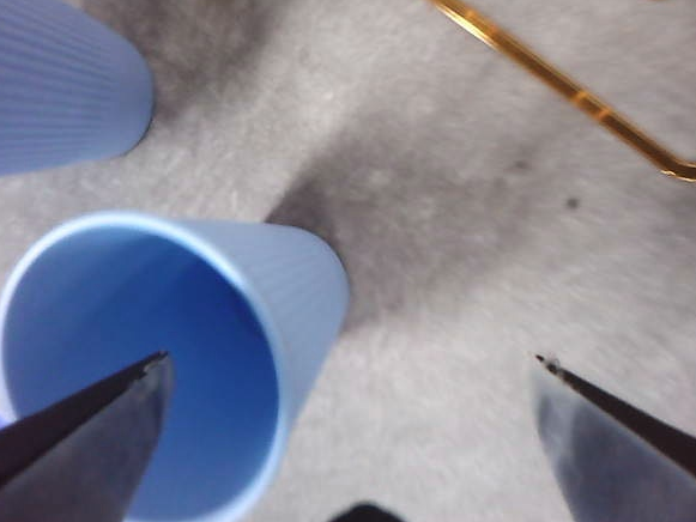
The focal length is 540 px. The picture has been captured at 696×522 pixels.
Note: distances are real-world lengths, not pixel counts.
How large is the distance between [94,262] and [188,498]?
0.072 metres

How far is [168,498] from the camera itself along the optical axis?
13.9cm

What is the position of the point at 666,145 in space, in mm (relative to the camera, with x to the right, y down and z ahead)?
(113, -41, 190)

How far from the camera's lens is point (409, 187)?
0.707ft

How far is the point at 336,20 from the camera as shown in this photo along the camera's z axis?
212 mm

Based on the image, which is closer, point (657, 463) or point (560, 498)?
point (657, 463)

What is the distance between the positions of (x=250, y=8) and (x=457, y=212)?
11.7 cm

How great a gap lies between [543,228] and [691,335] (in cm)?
6.7

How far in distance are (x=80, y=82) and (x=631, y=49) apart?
19.3 cm

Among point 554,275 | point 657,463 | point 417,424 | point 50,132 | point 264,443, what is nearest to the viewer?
point 657,463

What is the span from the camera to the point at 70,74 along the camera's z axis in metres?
0.188

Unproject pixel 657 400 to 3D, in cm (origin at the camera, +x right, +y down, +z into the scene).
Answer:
(11.9, 5.4, 20.6)

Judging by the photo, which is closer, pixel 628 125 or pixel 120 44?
pixel 628 125

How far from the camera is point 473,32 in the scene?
200 mm

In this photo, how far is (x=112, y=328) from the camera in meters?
0.175

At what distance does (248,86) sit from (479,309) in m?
0.132

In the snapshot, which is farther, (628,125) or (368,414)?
(368,414)

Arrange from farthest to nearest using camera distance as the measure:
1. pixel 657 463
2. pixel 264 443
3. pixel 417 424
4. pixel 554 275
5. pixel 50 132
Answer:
pixel 417 424 → pixel 554 275 → pixel 50 132 → pixel 264 443 → pixel 657 463

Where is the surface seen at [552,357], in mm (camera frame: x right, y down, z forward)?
(81, 38, 213)

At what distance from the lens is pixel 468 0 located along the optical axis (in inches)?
7.81

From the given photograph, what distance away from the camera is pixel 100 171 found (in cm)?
25.0

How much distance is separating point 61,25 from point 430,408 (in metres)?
0.200

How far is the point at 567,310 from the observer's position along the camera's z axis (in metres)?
0.208
